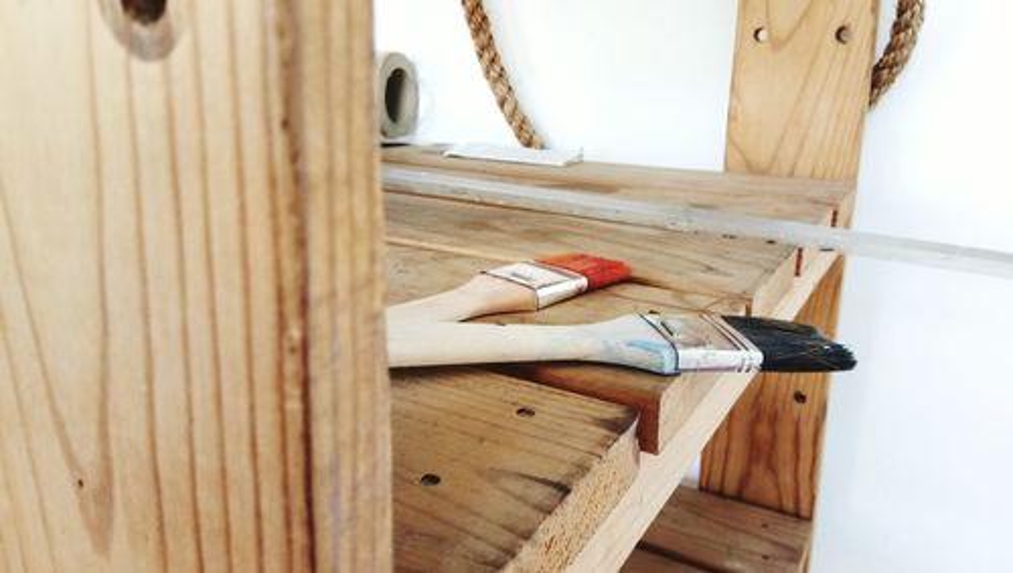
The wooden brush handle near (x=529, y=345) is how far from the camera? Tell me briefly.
Close to 54.3 centimeters.
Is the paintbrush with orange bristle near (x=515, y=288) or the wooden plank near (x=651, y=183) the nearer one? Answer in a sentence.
The nearer one is the paintbrush with orange bristle.
